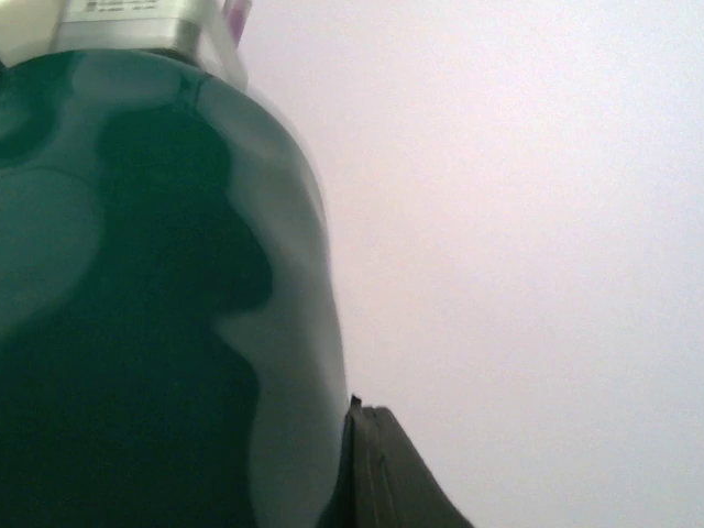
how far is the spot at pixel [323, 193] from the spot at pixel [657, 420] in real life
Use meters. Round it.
0.41 meters
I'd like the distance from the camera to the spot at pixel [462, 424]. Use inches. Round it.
21 inches
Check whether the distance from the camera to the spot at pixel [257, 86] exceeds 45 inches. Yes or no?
No
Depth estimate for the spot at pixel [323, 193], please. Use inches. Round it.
21 inches
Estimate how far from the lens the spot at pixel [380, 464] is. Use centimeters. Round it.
7 centimeters
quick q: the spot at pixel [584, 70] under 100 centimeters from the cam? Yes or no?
Yes
